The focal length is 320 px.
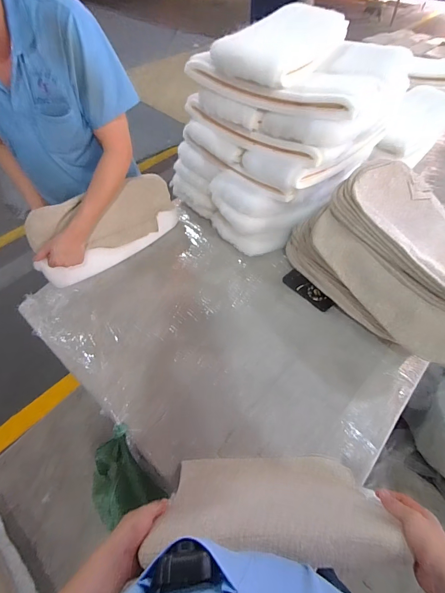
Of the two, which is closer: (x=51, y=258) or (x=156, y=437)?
(x=156, y=437)

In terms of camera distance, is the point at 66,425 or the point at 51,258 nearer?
the point at 51,258

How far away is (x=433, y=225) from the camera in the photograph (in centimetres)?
80.2

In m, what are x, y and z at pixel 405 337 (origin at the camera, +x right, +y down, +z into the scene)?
(0.430, 0.097, 0.744)

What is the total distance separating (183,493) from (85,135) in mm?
875

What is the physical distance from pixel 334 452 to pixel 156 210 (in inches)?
33.68

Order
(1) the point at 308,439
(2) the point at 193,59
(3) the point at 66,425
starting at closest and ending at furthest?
(1) the point at 308,439 → (2) the point at 193,59 → (3) the point at 66,425

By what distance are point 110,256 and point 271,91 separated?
0.65m

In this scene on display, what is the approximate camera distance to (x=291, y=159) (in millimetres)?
785

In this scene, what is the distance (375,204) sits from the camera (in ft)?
2.58

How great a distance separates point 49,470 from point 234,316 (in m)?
1.13

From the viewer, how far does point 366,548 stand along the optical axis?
1.494ft

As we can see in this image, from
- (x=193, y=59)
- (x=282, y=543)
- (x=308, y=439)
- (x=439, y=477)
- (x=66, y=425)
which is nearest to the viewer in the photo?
(x=282, y=543)

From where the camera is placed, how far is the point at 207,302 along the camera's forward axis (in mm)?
944

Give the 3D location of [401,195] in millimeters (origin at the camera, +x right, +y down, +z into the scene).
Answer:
(465, -263, 823)

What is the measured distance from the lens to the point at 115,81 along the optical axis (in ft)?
2.46

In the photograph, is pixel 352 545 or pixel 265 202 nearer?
pixel 352 545

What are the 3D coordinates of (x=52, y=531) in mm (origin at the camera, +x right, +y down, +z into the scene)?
(-661, 914, 1232)

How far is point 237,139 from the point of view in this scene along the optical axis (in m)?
0.87

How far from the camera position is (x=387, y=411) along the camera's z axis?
76.0cm

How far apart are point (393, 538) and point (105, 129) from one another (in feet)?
3.30

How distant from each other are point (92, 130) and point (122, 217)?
0.24 meters

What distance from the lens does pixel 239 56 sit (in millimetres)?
722
